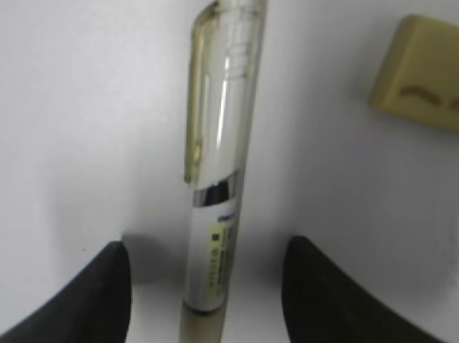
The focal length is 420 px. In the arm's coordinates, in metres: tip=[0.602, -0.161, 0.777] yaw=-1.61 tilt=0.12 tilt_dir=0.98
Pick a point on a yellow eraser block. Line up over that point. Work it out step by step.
Yellow eraser block: pixel (428, 84)
Where the gripper would land: (207, 271)
Gap right in the image ≈ 0.047 m
Gap up in the image ≈ 0.055 m
Image right, in the arm's axes = (cos(yaw), sin(yaw)) = (cos(-1.61), sin(-1.61)) = (-0.039, -0.999)
Image up, in the arm's axes = (-sin(yaw), cos(yaw)) = (0.999, -0.039)
Move = gap right × image right + gap up × image up = 0.047 × (-0.039, -0.999) + 0.055 × (0.999, -0.039) = (0.053, -0.049) m
New position = tip + move = (0.602, -0.161) + (0.053, -0.049) = (0.655, -0.210) m
Length of the move = √(0.053² + (-0.049)²) = 0.072 m
Already lined up (within 0.02 m)? 0.072 ≥ 0.02, so no
